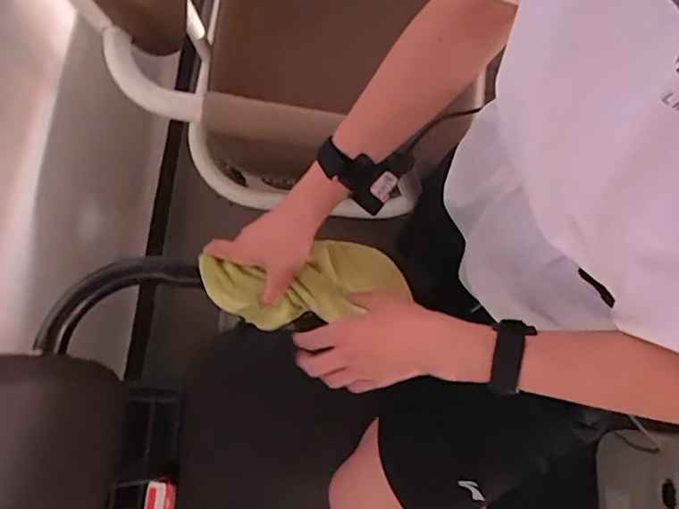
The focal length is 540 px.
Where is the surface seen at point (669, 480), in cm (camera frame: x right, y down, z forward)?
(54.2, 37.2, 88.5)

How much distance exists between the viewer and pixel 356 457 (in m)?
0.701

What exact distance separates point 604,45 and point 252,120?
46.5 cm

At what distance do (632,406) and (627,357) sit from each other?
0.040 m

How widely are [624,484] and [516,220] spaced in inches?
28.86

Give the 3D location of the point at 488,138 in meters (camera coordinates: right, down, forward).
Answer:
(0.156, -0.122, 0.566)

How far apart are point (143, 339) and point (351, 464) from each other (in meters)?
0.884

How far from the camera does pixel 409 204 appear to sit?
2.895 feet

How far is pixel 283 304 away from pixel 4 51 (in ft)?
2.283

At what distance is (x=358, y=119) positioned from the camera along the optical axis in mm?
496

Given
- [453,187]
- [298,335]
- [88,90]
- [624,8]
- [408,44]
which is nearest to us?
[624,8]

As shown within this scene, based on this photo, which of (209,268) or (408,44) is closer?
(408,44)

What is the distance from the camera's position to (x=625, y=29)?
0.298m

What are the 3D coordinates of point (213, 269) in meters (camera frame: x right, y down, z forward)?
(-0.141, 0.017, 0.607)

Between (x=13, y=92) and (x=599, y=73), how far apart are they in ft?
3.124

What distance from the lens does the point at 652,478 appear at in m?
0.917

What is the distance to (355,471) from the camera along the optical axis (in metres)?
0.694

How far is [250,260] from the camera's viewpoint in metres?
0.578

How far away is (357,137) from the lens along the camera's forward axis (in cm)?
50.2

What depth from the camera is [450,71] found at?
47.5 cm

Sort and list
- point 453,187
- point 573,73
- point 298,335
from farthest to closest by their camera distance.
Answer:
point 453,187 → point 298,335 → point 573,73

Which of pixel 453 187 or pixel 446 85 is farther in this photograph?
pixel 453 187

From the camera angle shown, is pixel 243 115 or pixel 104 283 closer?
pixel 104 283
